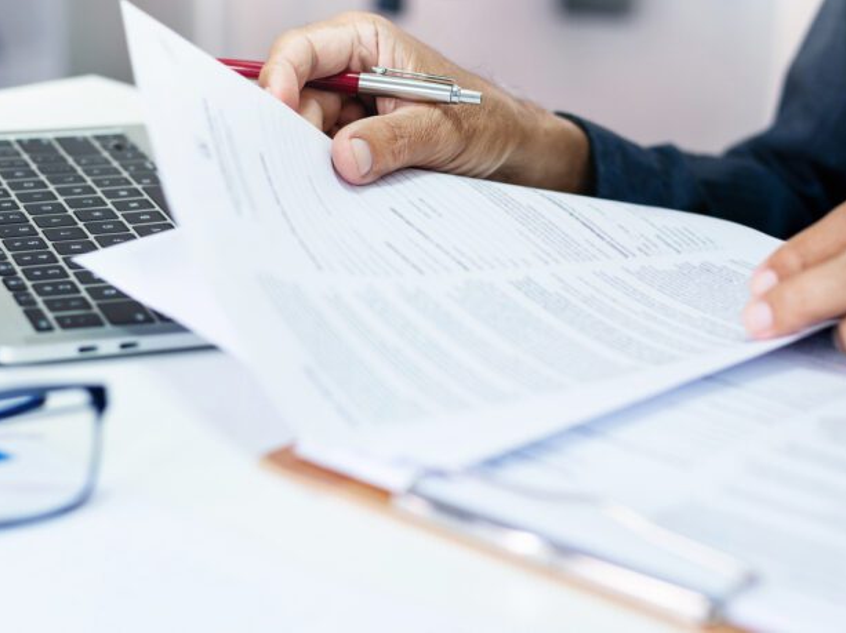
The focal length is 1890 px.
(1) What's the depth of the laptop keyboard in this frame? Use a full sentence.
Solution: The picture puts the laptop keyboard at a depth of 0.862 metres.
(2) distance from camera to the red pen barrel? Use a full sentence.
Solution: The depth of the red pen barrel is 0.919 metres.
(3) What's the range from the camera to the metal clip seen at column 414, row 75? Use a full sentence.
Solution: The distance between the camera and the metal clip seen at column 414, row 75 comes out to 0.907 metres.
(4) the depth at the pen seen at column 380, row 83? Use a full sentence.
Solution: The picture puts the pen seen at column 380, row 83 at a depth of 0.906 metres.
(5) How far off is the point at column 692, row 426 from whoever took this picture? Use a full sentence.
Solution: The depth of the point at column 692, row 426 is 0.695 metres.
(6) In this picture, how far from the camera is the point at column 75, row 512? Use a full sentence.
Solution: The picture puts the point at column 75, row 512 at a depth of 0.654 metres.
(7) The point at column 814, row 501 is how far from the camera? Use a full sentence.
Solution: The point at column 814, row 501 is at a depth of 0.653 metres.
